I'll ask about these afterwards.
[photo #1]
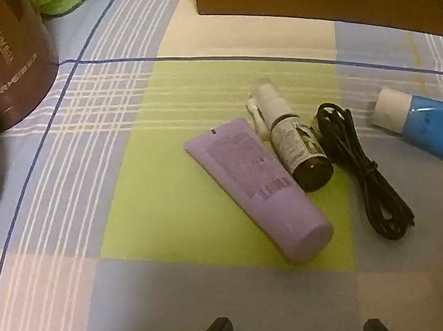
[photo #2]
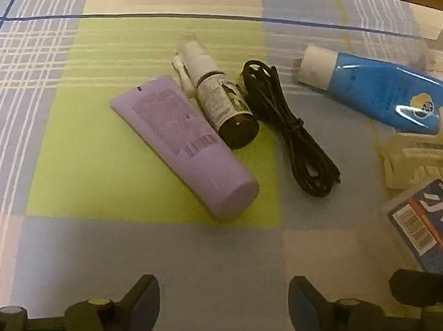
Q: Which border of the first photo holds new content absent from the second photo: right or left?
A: Left
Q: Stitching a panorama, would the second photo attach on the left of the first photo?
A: No
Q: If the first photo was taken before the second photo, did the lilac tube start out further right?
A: Yes
